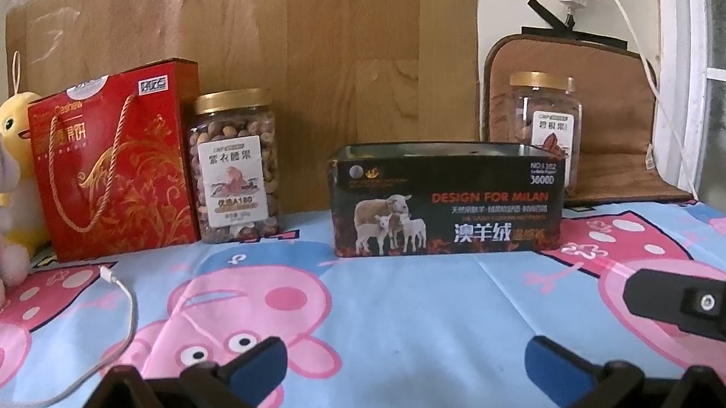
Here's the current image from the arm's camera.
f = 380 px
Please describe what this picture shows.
The picture shows a gripper over a blue cloth with pink cartoon pigs, on which stand a red bag with rope handles, two labelled jars with gold-coloured lids and a black box depicting sheep, with a wood-patterned surface behind them.
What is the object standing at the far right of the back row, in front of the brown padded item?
It is a clear jar with a gold-coloured lid and a white label.
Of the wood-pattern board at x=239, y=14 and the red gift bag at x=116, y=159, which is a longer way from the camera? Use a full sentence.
From the camera's viewpoint, the farther of the wood-pattern board at x=239, y=14 and the red gift bag at x=116, y=159 is the wood-pattern board.
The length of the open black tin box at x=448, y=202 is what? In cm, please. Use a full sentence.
Based on the photo, the length of the open black tin box at x=448, y=202 is estimated at 19.5 centimetres.
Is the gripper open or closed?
The gripper is open.
